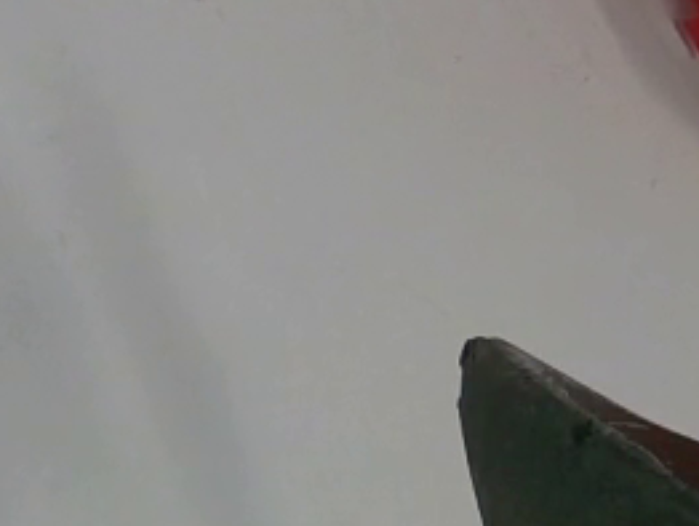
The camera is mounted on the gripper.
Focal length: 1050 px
(1) Give me the depth of the spot at pixel (286, 300). (Unit: cm)
Solution: 34.8
(2) How far away does the spot at pixel (337, 246) sit from the point where this was shot, in cm?
Solution: 35.6
(3) How far off is the spot at pixel (313, 6) from whoever took this picture, in cm?
Solution: 36.6
(4) I'd like the distance from the camera to the spot at pixel (337, 236). (Unit: cm)
Solution: 35.6
(5) Looking at this photo, what's the depth of the spot at pixel (230, 118), in cm?
Solution: 35.2
(6) What is the true 3D distance from the spot at pixel (230, 118) to the spot at pixel (134, 182), in cm?
Solution: 4.0
(7) How far away does the spot at pixel (134, 182) sit from the point where this was shot, in cm?
Solution: 33.9
(8) Determine the distance from the spot at pixel (313, 6) to the spot at pixel (286, 300). (Unit: cm)
Solution: 10.4
